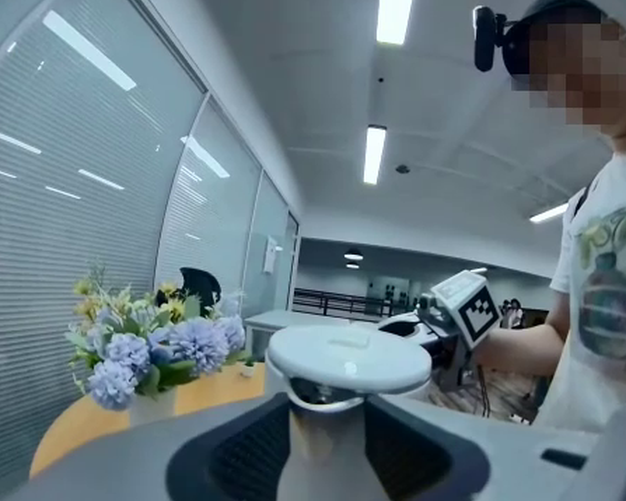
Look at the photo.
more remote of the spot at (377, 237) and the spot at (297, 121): The spot at (377, 237).
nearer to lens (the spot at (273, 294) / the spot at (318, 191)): The spot at (273, 294).
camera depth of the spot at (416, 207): 392 centimetres.
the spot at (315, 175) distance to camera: 420 centimetres.
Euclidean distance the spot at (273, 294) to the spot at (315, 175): 249 centimetres.
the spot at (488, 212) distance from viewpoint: 362 centimetres.
